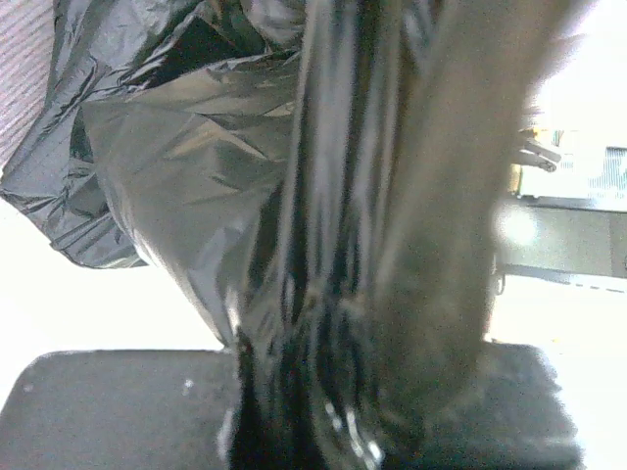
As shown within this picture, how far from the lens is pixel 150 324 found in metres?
0.23

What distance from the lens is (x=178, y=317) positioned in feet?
0.84

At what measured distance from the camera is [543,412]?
0.03m

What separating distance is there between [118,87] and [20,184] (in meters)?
0.06

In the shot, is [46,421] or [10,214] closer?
[46,421]

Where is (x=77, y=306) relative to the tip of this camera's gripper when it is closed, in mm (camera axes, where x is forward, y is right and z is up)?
(43, -116, -17)

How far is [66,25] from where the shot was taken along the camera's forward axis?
6.70 inches

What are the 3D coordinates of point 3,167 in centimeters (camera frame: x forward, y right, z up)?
(15.7, -12.9, 2.9)

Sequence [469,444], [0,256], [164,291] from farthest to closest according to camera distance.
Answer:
[164,291], [0,256], [469,444]

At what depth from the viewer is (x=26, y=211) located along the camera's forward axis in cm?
16.9

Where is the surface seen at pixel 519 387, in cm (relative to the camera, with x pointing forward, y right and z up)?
(3.2, 1.7, -1.3)

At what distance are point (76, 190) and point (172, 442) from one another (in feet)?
0.58

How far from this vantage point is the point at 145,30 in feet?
0.60

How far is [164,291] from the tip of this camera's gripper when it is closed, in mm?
131

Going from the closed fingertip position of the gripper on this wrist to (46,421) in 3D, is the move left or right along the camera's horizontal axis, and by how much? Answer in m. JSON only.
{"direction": "left", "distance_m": 0.018}

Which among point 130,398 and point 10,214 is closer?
point 130,398

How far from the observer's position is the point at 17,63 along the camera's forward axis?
0.16 m

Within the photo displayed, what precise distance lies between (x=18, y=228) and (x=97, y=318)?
2.44 inches

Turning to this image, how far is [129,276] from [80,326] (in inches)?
1.41

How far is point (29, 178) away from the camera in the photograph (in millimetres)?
166

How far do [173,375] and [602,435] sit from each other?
0.115 ft

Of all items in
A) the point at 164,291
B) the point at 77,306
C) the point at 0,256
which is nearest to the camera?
the point at 0,256

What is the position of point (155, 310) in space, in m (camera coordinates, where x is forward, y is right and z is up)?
(0.237, -0.099, -0.046)

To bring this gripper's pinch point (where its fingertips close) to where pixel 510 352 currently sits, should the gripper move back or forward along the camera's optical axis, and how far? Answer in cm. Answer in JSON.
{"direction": "back", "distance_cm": 11.5}

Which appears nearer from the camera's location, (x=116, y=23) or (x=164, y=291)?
(x=116, y=23)

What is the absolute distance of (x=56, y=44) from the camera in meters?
0.17
